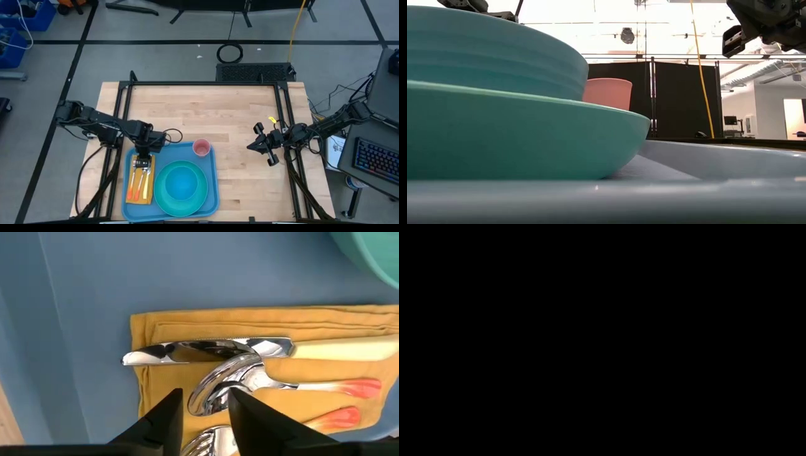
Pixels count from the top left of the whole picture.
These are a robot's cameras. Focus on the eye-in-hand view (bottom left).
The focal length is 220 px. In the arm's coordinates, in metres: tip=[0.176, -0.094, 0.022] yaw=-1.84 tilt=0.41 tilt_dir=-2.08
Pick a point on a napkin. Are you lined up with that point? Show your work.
Napkin: at (168, 327)
Where the gripper would land: (198, 389)
Gap right in the picture ≈ -0.014 m
Gap up in the picture ≈ 0.035 m
Picture right, in the arm's axes = (cos(yaw), sin(yaw)) = (cos(-1.84), sin(-1.84)) = (-0.266, -0.964)
Picture up, in the arm's axes = (-sin(yaw), cos(yaw)) = (0.964, -0.266)
Move = gap right × picture right + gap up × picture up = -0.014 × (-0.266, -0.964) + 0.035 × (0.964, -0.266) = (0.037, 0.004) m
New position = tip + move = (0.176, -0.094) + (0.037, 0.004) = (0.213, -0.090) m
Length of the move = √(0.037² + 0.004²) = 0.037 m
Lined up (within 0.02 m)? 0.037 ≥ 0.02, so no
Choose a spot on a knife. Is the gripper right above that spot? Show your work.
Knife: at (236, 349)
Where the gripper would land: (198, 389)
Gap right in the picture ≈ 0.022 m
Gap up in the picture ≈ 0.018 m
Picture right, in the arm's axes = (cos(yaw), sin(yaw)) = (cos(-1.84), sin(-1.84)) = (-0.266, -0.964)
Picture up, in the arm's axes = (-sin(yaw), cos(yaw)) = (0.964, -0.266)
Move = gap right × picture right + gap up × picture up = 0.022 × (-0.266, -0.964) + 0.018 × (0.964, -0.266) = (0.011, -0.026) m
New position = tip + move = (0.176, -0.094) + (0.011, -0.026) = (0.187, -0.120) m
Length of the move = √(0.011² + (-0.026)²) = 0.028 m
Lined up (within 0.02 m)? 0.028 ≥ 0.02, so no
